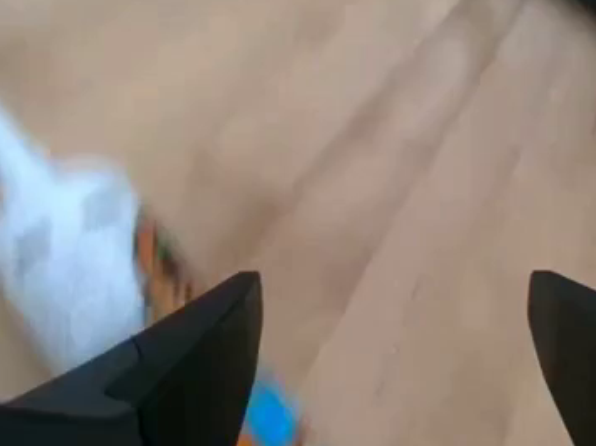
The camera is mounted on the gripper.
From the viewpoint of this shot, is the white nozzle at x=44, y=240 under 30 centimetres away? yes
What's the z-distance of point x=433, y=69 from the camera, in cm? about 33.8 centimetres
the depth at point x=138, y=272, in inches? about 6.6 inches
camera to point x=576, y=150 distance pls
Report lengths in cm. about 35.6 centimetres
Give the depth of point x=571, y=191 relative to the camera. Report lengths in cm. about 33.2 centimetres
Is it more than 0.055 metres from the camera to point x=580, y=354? yes
